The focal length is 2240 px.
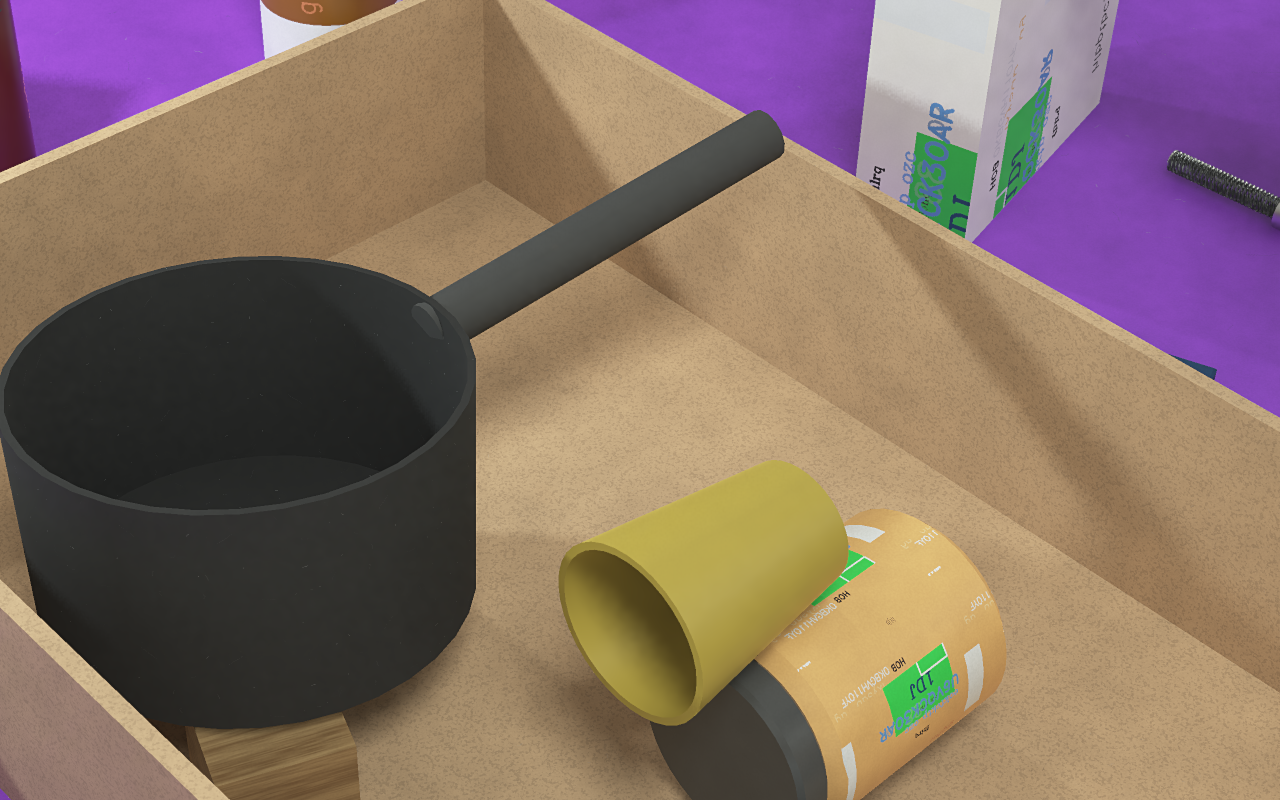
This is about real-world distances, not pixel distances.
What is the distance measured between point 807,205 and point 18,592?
36.6cm

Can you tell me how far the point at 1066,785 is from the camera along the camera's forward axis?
0.843 m

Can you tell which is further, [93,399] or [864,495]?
[864,495]

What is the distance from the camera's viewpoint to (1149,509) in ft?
2.926

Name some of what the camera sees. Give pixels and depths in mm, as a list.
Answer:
- bolt [1225,185]: 1140 mm
- jar [851,675]: 778 mm

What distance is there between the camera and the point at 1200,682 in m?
0.886

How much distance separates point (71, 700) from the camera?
72.3 cm

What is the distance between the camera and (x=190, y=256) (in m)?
1.017

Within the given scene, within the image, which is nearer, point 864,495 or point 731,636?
point 731,636

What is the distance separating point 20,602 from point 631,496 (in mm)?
300

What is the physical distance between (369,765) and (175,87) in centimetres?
49.5

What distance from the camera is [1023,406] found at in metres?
0.919

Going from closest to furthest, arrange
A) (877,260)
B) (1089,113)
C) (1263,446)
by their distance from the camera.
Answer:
1. (1263,446)
2. (877,260)
3. (1089,113)

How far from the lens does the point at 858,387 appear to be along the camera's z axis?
992 mm

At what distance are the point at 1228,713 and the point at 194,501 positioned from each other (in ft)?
1.364

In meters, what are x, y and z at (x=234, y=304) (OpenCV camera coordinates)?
(-0.159, -0.037, 0.878)

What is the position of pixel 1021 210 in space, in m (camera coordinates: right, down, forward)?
(0.194, -0.096, 1.138)

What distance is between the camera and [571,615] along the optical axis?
0.767m
